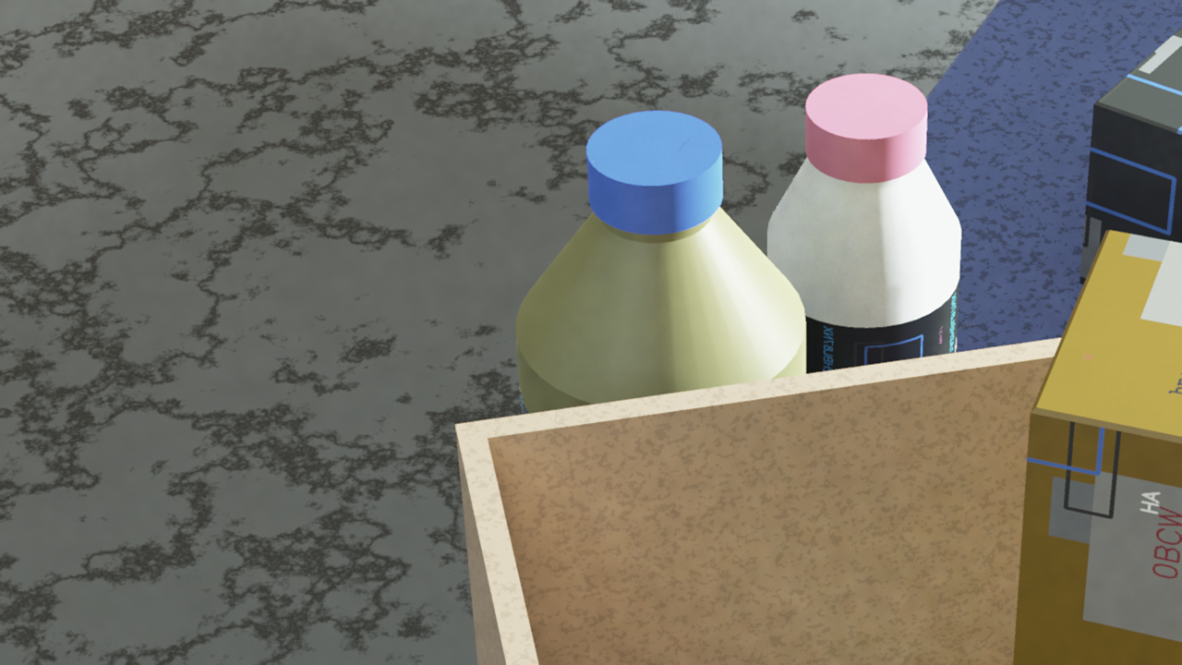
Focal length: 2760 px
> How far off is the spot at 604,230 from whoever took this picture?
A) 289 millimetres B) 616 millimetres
B
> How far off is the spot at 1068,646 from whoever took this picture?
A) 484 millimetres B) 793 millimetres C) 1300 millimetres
A
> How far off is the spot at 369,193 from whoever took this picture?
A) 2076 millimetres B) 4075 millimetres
A
